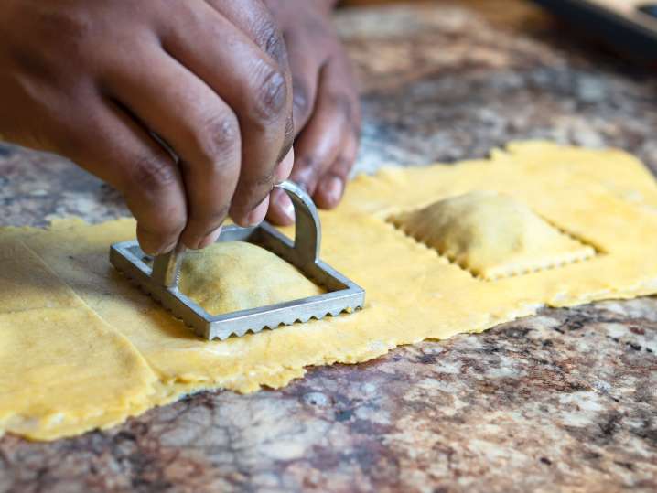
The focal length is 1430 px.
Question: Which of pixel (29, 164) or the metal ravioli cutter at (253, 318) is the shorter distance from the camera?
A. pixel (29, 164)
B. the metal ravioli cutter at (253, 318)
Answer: B.

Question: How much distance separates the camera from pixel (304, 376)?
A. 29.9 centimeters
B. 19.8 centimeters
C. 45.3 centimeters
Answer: C.

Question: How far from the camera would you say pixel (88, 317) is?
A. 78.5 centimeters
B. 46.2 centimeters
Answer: B.

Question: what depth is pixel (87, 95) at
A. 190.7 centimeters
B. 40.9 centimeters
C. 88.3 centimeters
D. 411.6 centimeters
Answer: B.

